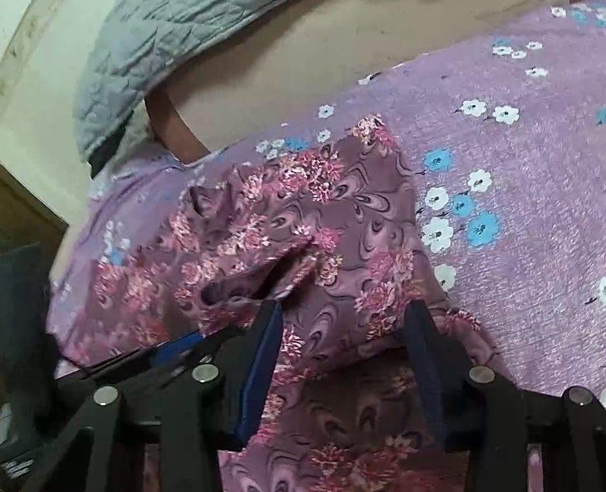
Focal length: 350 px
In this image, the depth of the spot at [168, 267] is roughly 14.9 in.
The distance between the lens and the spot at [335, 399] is 7.8 in.
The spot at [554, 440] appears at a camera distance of 2.2 in.
